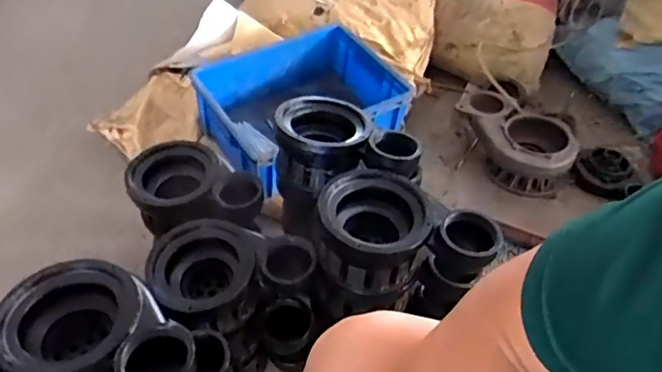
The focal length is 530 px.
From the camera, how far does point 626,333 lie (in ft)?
0.942

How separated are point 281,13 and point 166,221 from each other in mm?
732

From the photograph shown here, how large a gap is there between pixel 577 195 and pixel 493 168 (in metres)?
0.187

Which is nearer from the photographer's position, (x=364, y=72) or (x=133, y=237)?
(x=133, y=237)

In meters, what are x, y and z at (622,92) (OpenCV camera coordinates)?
(0.715, -0.230, 1.309)

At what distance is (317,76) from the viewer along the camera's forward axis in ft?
4.153

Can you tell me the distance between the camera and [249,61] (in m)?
1.174

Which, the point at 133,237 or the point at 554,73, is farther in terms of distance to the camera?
the point at 554,73

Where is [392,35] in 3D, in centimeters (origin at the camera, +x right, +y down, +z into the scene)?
(15.3, -37.3, 132.2)

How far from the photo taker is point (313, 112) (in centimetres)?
84.5

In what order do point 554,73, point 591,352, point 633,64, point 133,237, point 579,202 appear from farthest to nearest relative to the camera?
point 554,73
point 633,64
point 579,202
point 133,237
point 591,352

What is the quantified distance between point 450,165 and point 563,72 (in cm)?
48.9

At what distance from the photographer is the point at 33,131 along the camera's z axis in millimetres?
1281

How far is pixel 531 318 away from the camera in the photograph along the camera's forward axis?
0.308 m

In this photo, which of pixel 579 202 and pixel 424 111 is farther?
pixel 424 111

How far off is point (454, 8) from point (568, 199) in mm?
542

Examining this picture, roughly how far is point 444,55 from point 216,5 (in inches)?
23.61

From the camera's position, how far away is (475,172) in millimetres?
1225

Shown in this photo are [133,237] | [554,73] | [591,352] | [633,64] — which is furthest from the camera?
[554,73]

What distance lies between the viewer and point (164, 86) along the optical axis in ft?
4.174

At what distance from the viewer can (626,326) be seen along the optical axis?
0.288 meters

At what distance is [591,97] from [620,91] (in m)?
0.105

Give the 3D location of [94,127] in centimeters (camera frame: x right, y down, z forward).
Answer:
(-54.5, -13.6, 123.2)
